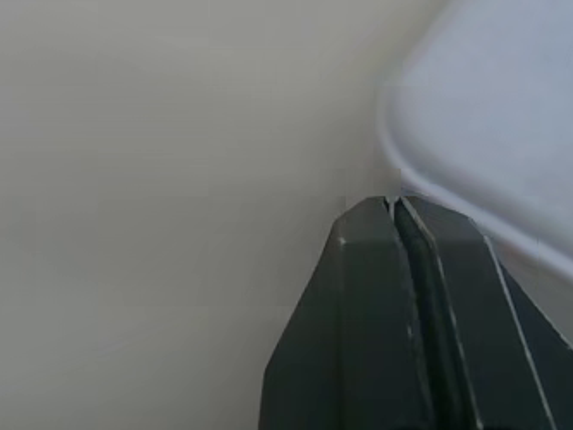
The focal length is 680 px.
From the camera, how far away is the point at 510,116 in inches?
3.82

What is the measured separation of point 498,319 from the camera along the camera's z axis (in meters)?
0.06

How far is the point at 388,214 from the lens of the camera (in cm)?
7.9

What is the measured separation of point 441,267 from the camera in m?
0.07
